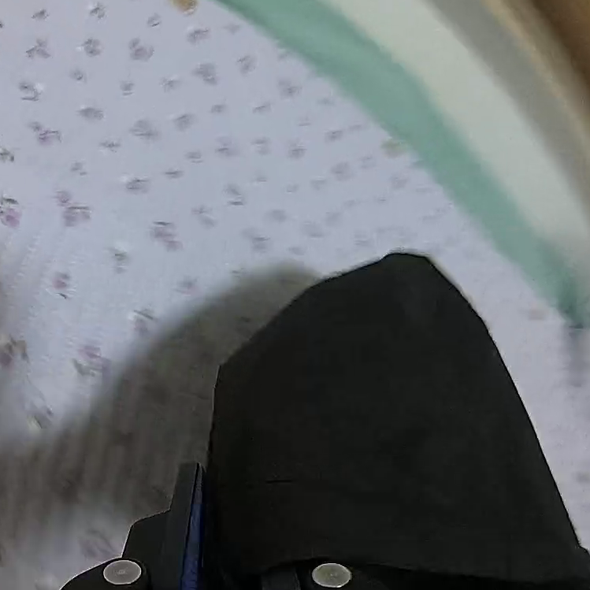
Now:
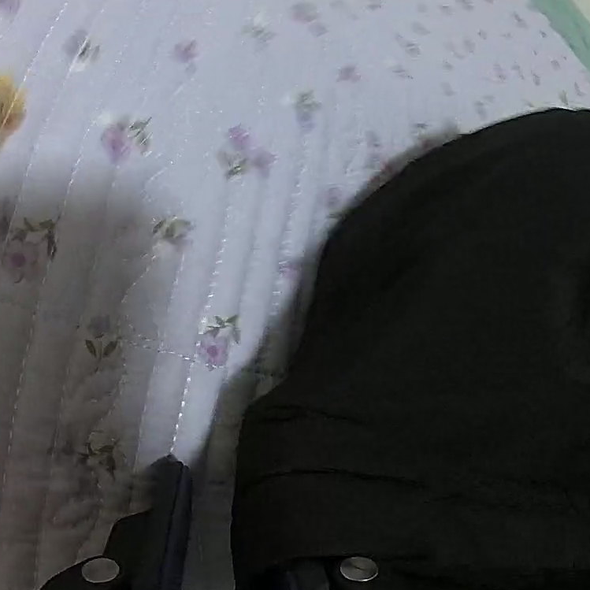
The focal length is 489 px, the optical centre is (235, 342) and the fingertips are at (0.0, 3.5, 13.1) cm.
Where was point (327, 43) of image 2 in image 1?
[175, 257]
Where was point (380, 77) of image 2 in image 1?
[218, 283]
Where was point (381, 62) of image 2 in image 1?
[223, 266]
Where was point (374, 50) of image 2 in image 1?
[221, 254]
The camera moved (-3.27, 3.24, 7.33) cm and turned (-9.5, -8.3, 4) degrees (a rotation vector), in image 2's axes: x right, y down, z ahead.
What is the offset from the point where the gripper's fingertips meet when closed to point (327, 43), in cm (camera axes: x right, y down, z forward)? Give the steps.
Match in image 1: (175, 257)
Lens distortion: too large to triangulate
Depth by eye ~ 15.8 cm
Right of the camera ~ 3.5 cm
Down from the camera ~ -11.3 cm
Offset = (right, down, depth) - fingertips = (3.5, -11.3, 15.8) - (0.0, 3.5, 13.1) = (3.5, -14.8, 2.7) cm
Between the fingers? no
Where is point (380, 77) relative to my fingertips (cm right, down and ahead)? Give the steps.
Match in image 1: (218, 283)
Lens distortion: too large to triangulate
Depth by eye ~ 17.0 cm
Right of the camera ~ 5.9 cm
Down from the camera ~ -10.7 cm
Offset = (right, down, depth) - fingertips = (5.9, -10.7, 17.0) - (0.0, 3.5, 13.1) = (5.9, -14.2, 3.9) cm
Between the fingers? no
